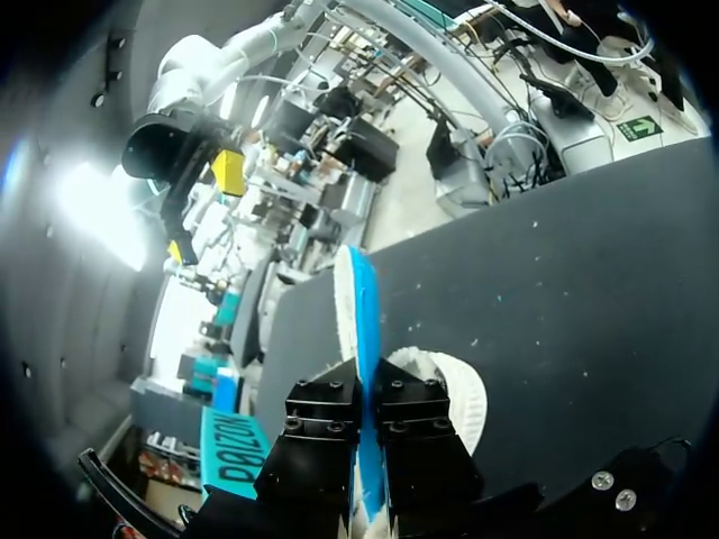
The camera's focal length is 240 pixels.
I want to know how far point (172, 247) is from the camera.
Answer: 176 mm
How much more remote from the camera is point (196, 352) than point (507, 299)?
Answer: 4029 mm
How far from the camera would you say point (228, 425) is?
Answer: 417 mm
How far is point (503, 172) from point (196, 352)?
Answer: 6045 mm
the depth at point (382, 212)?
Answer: 1944 mm
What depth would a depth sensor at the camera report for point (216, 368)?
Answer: 1500 mm
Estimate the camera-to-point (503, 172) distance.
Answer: 749 mm
